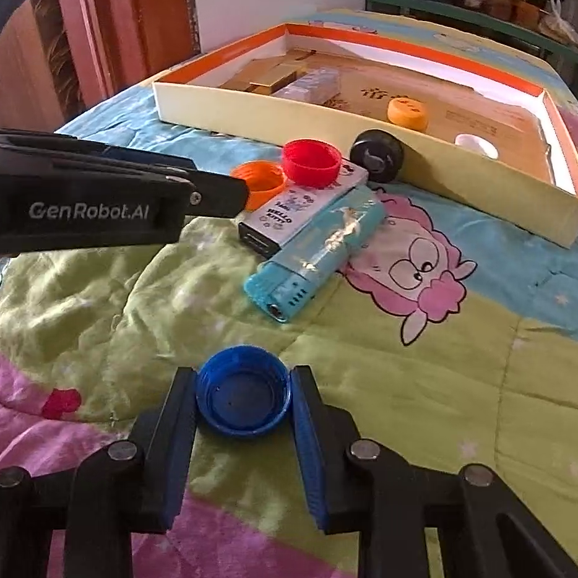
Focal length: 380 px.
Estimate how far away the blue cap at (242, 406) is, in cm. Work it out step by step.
Actual span ≈ 3.1 cm
Edges: (242, 345), (242, 439)
Span in pixels = 439 − 345 = 94 px
Depth = focal length × actual span ÷ span in pixels = 380 × 3.1 ÷ 94 = 12.5 cm
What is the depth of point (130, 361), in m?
0.137
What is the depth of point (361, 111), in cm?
25.7
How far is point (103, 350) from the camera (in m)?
0.141
